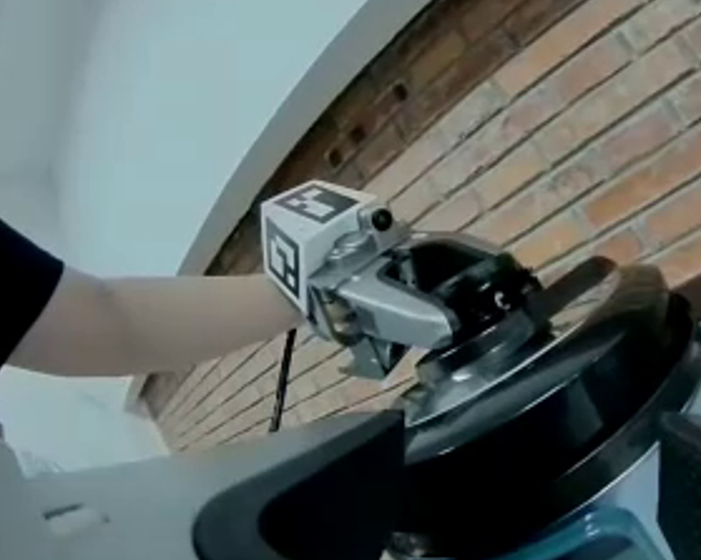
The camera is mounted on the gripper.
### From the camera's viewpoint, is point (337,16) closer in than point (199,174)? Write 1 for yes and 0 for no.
1

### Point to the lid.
(579,365)

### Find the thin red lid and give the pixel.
No thin red lid visible

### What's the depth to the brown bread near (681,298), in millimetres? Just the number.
No brown bread in view

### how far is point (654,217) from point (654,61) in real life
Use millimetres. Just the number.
208

